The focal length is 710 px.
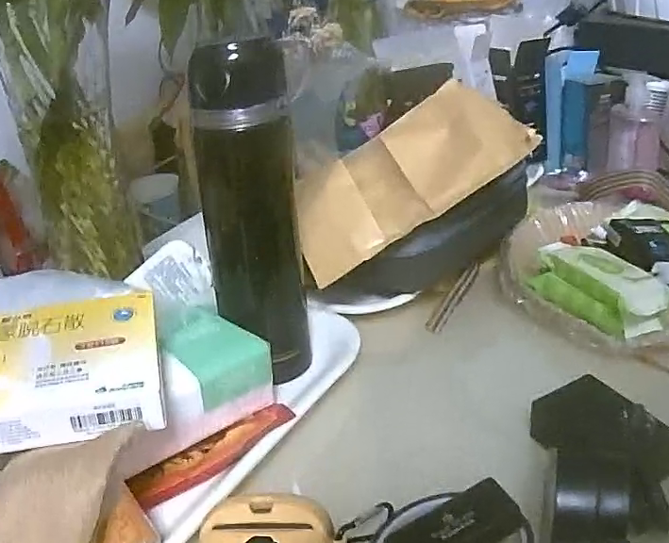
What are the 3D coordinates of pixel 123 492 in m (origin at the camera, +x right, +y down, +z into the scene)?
(-0.113, 0.110, 0.341)

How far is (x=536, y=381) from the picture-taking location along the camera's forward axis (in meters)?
0.481

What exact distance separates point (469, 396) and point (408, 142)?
0.223 metres

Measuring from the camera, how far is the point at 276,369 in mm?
493

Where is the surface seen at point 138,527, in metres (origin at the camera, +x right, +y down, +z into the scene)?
(-0.105, 0.127, 0.336)

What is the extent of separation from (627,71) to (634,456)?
595mm

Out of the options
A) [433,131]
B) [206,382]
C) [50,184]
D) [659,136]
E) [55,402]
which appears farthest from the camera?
[659,136]

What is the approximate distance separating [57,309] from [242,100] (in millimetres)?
172

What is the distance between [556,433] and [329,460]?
0.142 metres

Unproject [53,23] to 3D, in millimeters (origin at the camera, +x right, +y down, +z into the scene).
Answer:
(-194, -173, 431)

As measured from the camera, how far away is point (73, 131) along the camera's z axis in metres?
0.474

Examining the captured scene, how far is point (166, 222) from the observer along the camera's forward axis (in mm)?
845

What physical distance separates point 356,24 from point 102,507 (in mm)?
670

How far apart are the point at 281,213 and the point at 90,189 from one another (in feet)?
0.493

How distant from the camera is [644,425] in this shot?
14.61 inches

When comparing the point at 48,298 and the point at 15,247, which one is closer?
the point at 48,298

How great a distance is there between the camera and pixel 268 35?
0.421m

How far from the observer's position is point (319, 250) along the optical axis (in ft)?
1.760

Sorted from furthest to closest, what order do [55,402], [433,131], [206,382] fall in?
[433,131] → [206,382] → [55,402]

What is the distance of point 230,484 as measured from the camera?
0.389 meters

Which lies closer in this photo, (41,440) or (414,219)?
(41,440)

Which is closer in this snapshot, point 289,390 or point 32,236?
point 289,390

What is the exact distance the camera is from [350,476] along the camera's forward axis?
41.6cm
